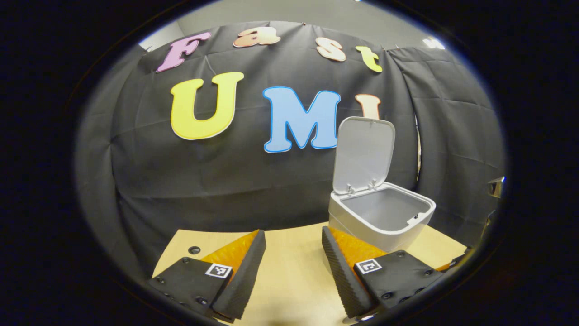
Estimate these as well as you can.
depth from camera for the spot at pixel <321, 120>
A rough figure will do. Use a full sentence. The spot at pixel <321, 120> appears at a camera distance of 559 millimetres.
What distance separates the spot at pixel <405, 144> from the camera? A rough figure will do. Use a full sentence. The range from the camera to the spot at pixel <405, 144> is 640 millimetres.
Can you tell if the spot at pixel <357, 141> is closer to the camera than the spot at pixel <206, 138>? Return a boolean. true
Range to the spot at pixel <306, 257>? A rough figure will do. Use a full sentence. The depth at the spot at pixel <306, 257> is 369 millimetres.
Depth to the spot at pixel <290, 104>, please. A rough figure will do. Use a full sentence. The distance from the camera to the spot at pixel <290, 104> is 512 millimetres.
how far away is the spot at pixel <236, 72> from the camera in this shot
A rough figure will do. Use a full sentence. The spot at pixel <236, 72> sits 433 millimetres from the camera.
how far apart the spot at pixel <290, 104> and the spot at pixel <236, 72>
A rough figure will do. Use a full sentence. Going straight from the spot at pixel <290, 104> to the spot at pixel <236, 72> covers 277 millimetres.
